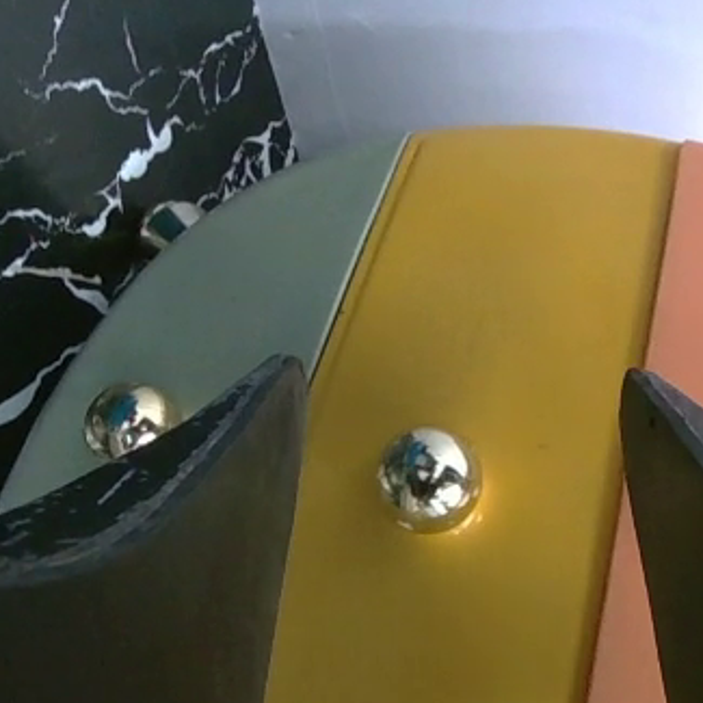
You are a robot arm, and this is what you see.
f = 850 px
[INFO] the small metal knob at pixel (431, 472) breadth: 2.0 cm
